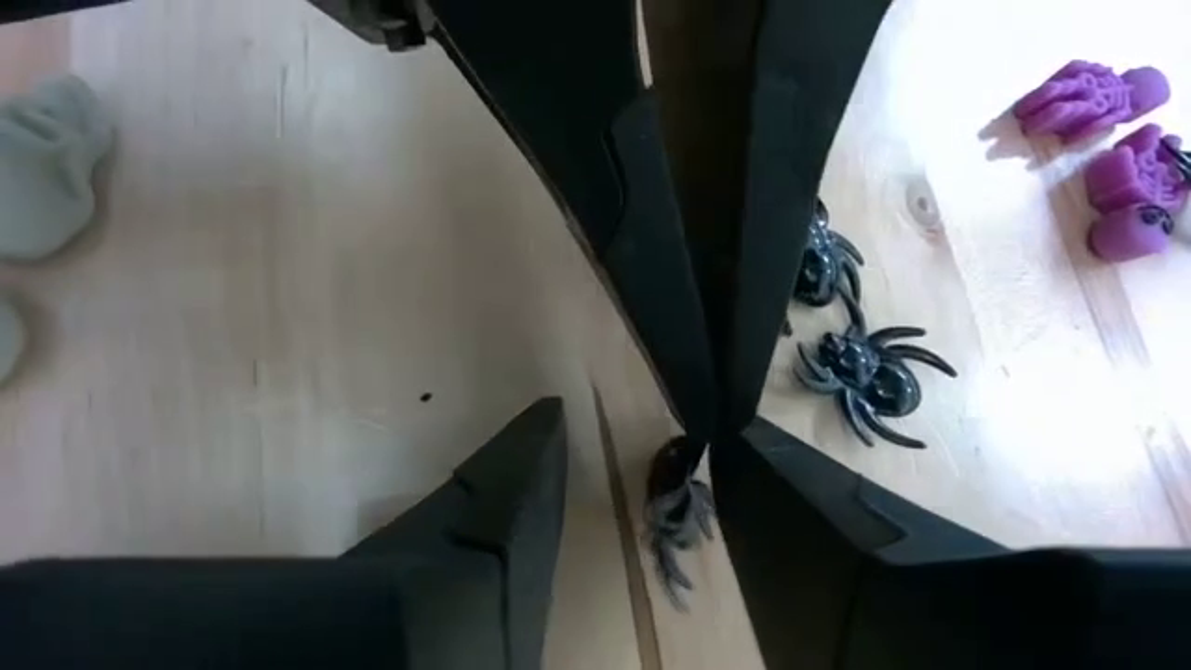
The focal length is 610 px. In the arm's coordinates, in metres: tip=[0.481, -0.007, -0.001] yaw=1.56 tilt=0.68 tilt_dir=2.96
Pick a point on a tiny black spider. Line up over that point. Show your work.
Tiny black spider: at (674, 507)
Where the gripper would land: (651, 434)
Offset right in the image ≈ 0.004 m
Offset up in the image ≈ -0.012 m
Image right, in the arm's axes = (cos(yaw), sin(yaw)) = (cos(1.56), sin(1.56)) = (0.011, 1.000)
Image up, in the arm's axes = (-sin(yaw), cos(yaw)) = (-1.000, 0.011)
Move = offset right * image right + offset up * image up = 0.004 * (0.011, 1.000) + (-0.012) * (-1.000, 0.011) = (0.012, 0.004) m
Goal = tip + move = (0.481, -0.007) + (0.012, 0.004) = (0.493, -0.003) m
Length of the move = sqrt(0.012^2 + 0.004^2) = 0.013 m
Already lined up (within 0.02 m)? 0.013 < 0.02, so yes
